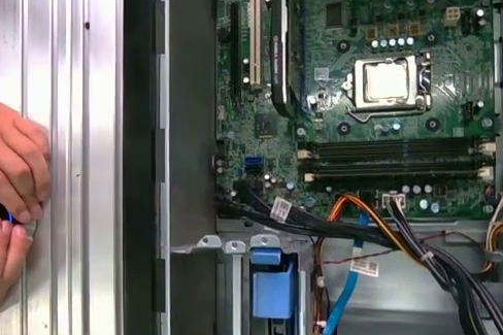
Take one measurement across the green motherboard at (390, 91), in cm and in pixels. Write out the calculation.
Actual size ≈ 24.5 cm
Opposite edges: (218, 91), (495, 91)
Size in pixels = 495 - 218 = 277 px
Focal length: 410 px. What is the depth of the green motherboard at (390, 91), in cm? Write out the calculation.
Distance from the camera = focal length · actual size / size in pixels = 410 · 24.5 / 277 = 36.3 cm
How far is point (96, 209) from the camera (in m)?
0.443
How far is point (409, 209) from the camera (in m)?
0.354
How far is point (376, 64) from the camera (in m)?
0.359
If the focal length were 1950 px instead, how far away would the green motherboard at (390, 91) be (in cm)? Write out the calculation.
Distance from the camera = focal length · actual size / size in pixels = 1950 · 24.5 / 277 = 172.5 cm
